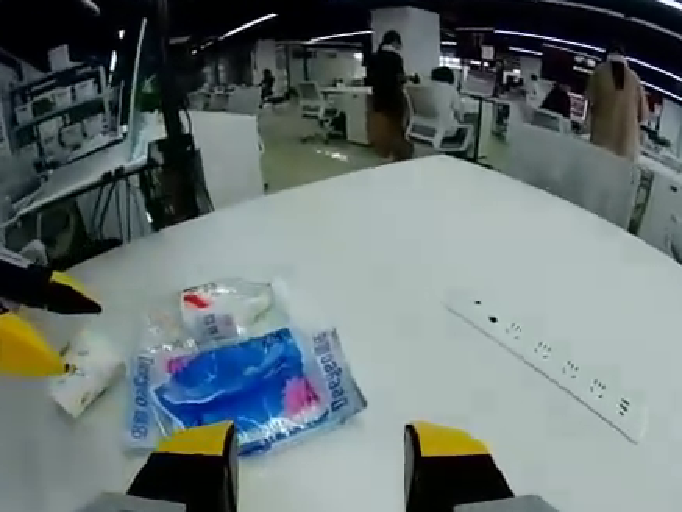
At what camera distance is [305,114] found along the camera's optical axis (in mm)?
4532

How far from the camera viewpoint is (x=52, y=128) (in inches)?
110.88

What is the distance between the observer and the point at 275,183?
3.020m

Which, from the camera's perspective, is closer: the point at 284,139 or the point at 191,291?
the point at 191,291

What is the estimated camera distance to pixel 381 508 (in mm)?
186

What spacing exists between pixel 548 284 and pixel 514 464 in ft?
0.969

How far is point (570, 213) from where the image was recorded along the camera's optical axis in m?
0.654

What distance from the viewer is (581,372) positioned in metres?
0.279

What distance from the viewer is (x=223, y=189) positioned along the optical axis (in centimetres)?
201.1

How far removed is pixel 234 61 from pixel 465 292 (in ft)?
18.902

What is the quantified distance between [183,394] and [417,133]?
9.999 feet

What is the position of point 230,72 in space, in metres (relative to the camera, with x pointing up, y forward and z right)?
(3.143, 4.728, -1.787)

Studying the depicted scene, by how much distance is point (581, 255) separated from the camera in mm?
490

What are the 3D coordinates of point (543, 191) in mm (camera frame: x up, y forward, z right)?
(185, 770, 559)

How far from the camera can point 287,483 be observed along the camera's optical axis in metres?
0.203

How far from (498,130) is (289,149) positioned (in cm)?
333.2

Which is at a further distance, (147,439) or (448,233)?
(448,233)

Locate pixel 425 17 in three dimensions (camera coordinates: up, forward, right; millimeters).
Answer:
(4096, 4442, 1531)

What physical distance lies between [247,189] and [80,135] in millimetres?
3056

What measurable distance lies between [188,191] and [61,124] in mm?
4248

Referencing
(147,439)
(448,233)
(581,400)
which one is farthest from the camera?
(448,233)

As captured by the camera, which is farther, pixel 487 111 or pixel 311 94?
pixel 311 94

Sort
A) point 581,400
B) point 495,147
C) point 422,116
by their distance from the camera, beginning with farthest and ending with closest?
1. point 495,147
2. point 422,116
3. point 581,400
